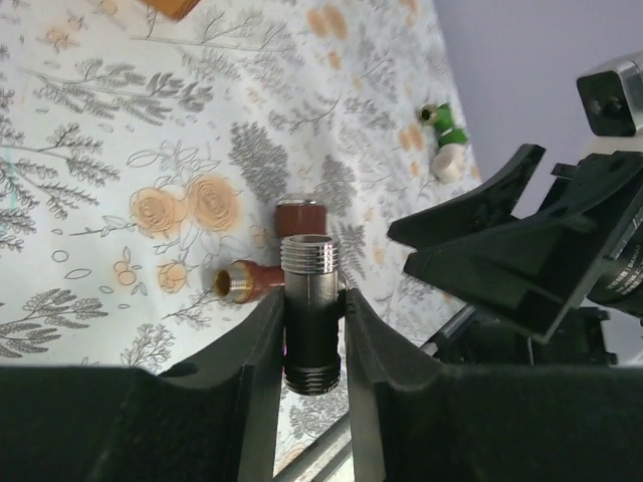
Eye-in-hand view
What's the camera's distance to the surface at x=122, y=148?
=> 215 mm
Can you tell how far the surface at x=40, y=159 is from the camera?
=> 183 mm
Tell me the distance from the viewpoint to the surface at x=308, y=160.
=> 340 mm
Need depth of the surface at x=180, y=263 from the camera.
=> 228 mm
